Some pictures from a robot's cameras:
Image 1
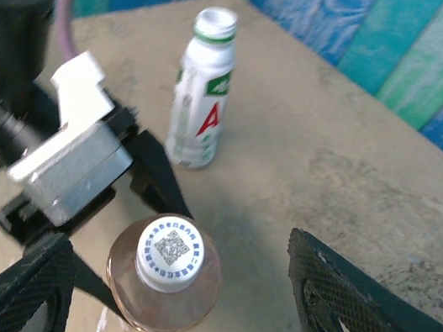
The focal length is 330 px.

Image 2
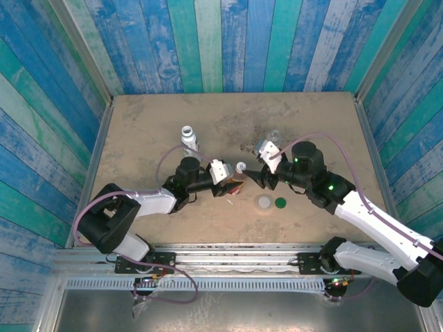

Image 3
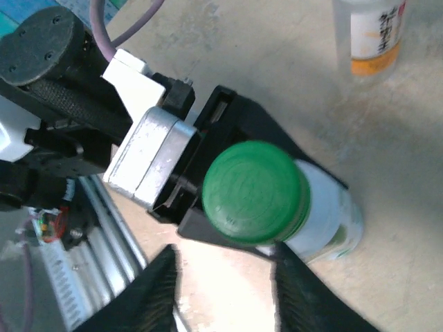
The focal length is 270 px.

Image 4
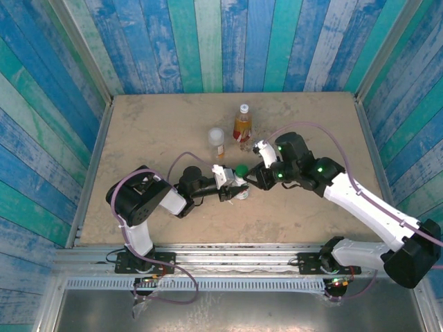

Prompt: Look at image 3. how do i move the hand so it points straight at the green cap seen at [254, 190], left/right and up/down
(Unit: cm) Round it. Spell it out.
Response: One centimetre to the right; two centimetres up.

